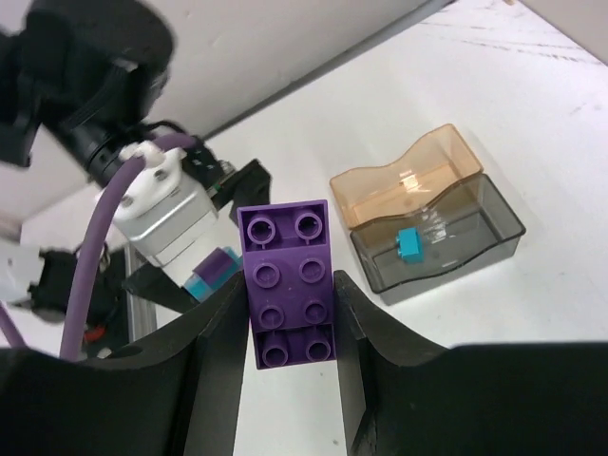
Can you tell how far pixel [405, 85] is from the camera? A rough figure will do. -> 572 mm
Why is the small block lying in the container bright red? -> The block in the container isn't red; it is a blue-teal colour.
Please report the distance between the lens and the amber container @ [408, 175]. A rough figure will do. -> 491 mm
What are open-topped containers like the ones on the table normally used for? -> They are used to hold and sort small items.
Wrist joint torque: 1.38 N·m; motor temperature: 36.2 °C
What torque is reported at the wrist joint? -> The wrist joint torque is 1.38 N·m.
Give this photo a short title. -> Robot gripper holding a toy brick
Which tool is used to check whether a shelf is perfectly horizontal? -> A spirit level
